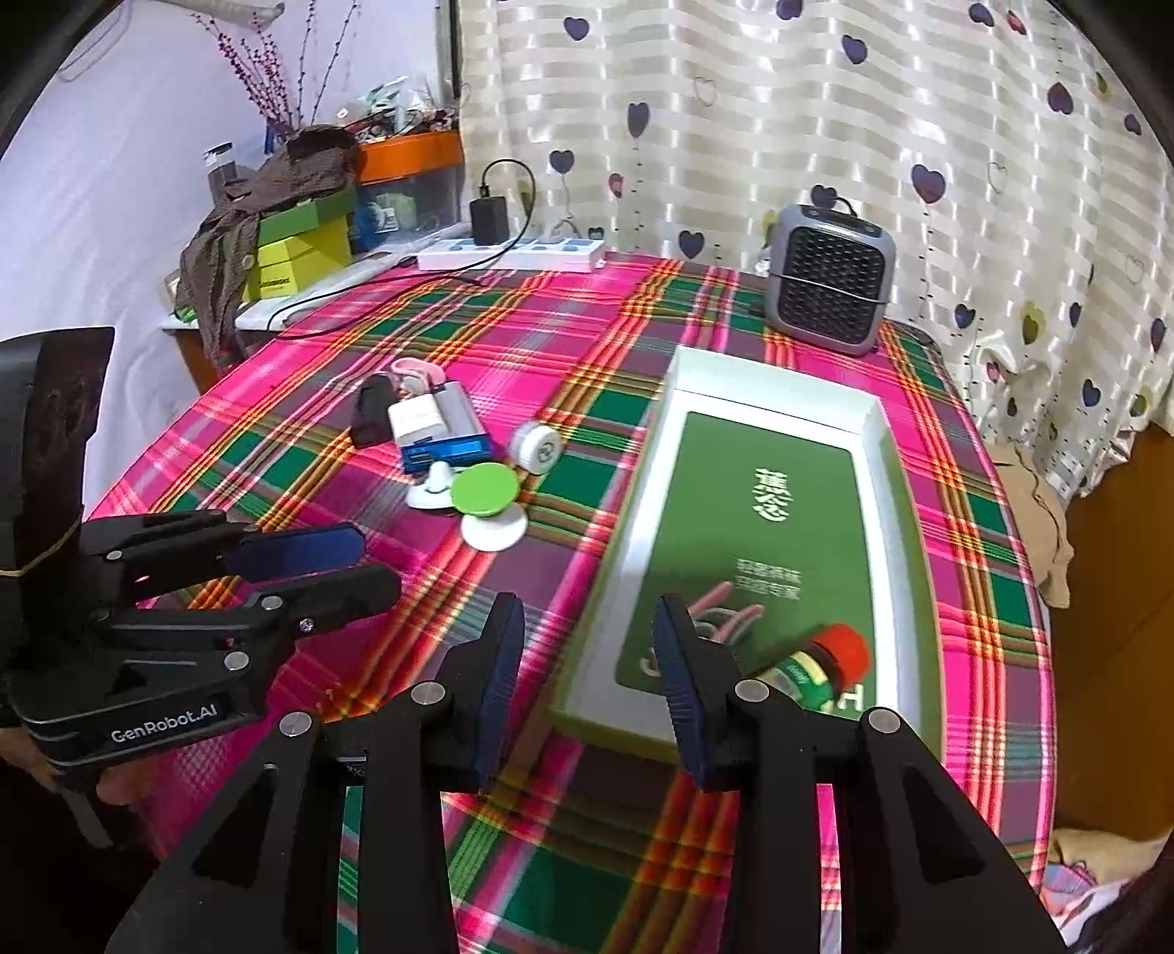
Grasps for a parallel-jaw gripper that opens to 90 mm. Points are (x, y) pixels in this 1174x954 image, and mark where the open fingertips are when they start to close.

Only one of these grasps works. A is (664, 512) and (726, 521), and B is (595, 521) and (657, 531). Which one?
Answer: B

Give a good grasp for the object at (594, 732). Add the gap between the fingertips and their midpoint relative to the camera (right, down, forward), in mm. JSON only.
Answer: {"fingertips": [[596, 526], [656, 530]], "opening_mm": 29, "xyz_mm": [20, 17, 214]}

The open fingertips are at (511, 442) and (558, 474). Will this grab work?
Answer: Yes

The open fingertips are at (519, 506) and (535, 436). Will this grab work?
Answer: No

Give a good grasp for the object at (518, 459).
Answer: [[506, 448], [565, 467]]

